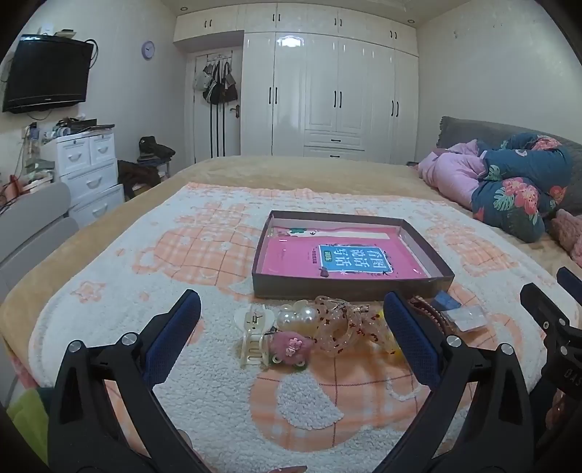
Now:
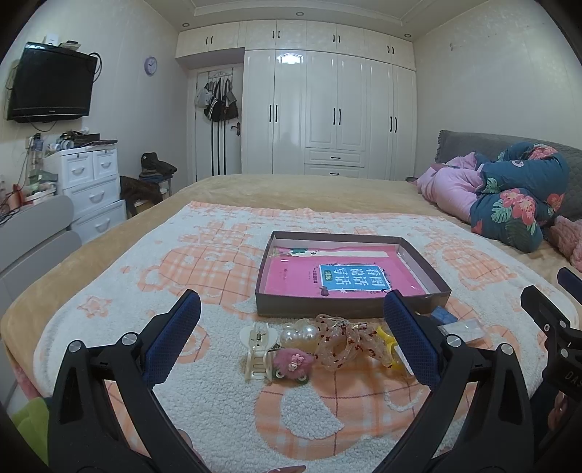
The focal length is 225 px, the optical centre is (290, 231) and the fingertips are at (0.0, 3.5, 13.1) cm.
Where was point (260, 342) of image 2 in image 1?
[256, 325]
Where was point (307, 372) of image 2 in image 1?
[305, 357]
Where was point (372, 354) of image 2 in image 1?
[374, 339]
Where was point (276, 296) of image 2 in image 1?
[273, 276]
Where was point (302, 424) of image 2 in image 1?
[299, 413]
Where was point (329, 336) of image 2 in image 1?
[328, 319]
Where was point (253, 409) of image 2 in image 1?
[248, 397]
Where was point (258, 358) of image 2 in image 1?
[254, 343]
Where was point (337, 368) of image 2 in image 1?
[337, 353]
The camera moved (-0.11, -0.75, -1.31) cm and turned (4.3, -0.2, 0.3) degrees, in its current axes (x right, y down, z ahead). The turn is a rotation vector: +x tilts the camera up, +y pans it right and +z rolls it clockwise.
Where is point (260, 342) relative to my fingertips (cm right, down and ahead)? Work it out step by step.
In image 1: (256, 325)
Lens distortion: small
With the camera's turn undone = (256, 325) rotated by (-4.3, 0.2, -0.3) degrees = (256, 346)
Shift in x = 256 - 260 = -4 px, too small to triangulate
Depth by eye ≈ 20.7 cm
Right of the camera ≈ -3.1 cm
Down from the camera ≈ 11.2 cm
From the fingertips = (right, down, depth) - fingertips = (-3.1, 11.2, 20.7) - (0.0, 3.5, 13.1) = (-3.1, 7.7, 7.6) cm
Would closing now pinch that exact spot? no
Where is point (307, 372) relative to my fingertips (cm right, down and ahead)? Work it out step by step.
In image 1: (305, 357)
Lens distortion: too large to triangulate
Depth by eye ≈ 19.4 cm
Right of the camera ≈ 1.7 cm
Down from the camera ≈ 14.1 cm
From the fingertips = (right, down, depth) - fingertips = (1.7, 14.1, 19.4) - (0.0, 3.5, 13.1) = (1.7, 10.6, 6.3) cm
Would closing now pinch that exact spot? no
